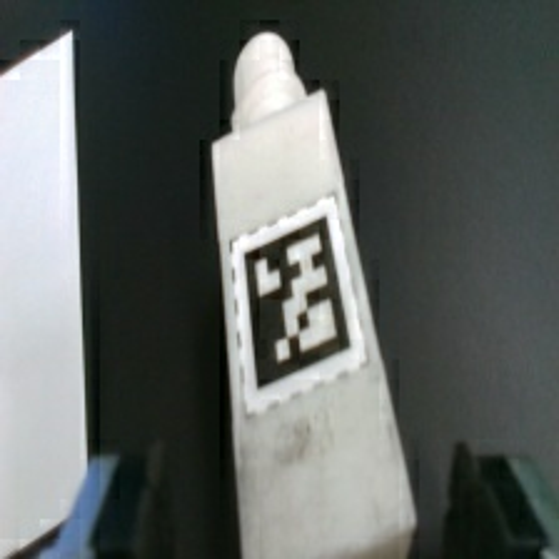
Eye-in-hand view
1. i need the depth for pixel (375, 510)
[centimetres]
About 6.8cm.
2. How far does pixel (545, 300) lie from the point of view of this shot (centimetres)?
About 10.6cm.
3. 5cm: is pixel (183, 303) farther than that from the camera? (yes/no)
Yes.
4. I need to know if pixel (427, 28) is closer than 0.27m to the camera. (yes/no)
Yes.
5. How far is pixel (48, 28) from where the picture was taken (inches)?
About 7.4in.
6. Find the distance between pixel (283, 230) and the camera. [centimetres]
About 9.0cm.
